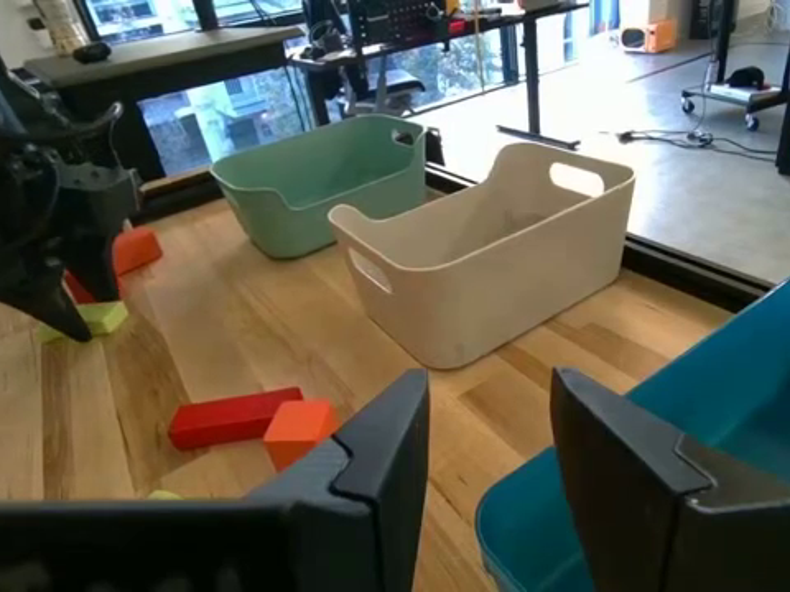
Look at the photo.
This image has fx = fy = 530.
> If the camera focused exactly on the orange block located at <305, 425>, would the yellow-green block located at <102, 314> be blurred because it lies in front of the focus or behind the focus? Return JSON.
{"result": "behind the focus"}
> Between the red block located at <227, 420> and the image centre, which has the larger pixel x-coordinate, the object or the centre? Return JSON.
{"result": "the centre"}
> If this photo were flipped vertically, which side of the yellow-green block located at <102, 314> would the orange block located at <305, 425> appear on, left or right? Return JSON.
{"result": "right"}
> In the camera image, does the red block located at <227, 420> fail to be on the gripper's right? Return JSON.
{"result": "yes"}
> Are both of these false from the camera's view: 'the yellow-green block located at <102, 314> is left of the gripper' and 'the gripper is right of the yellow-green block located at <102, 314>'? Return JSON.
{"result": "no"}
